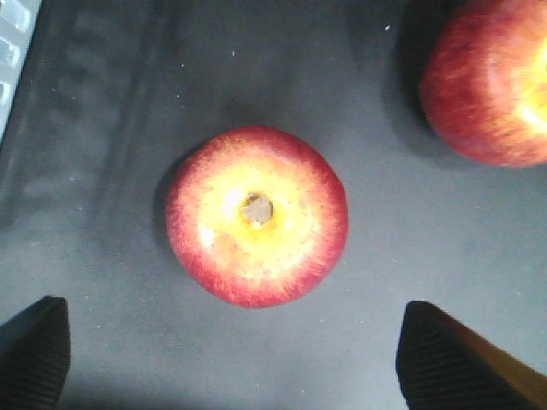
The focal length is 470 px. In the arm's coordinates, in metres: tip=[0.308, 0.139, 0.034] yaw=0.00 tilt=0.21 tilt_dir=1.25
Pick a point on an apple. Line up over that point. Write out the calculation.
Apple: at (257, 211)
Going straight down, the gripper lands at: (229, 261)
Error right in the image ≈ 0.011 m
Error up in the image ≈ 0.020 m
Image right, in the arm's axes = (cos(yaw), sin(yaw)) = (cos(0.00), sin(0.00)) = (1.000, 0.000)
Image up, in the arm's axes = (-sin(yaw), cos(yaw)) = (0.000, 1.000)
Move = error right × image right + error up × image up = 0.011 × (1.000, 0.000) + 0.020 × (0.000, 1.000) = (0.011, 0.020) m
Target = tip + move = (0.308, 0.139) + (0.011, 0.020) = (0.319, 0.159) m
Distance to move = √(0.011² + 0.020²) = 0.023 m
Already lined up (within 0.02 m)? 0.023 ≥ 0.02, so no
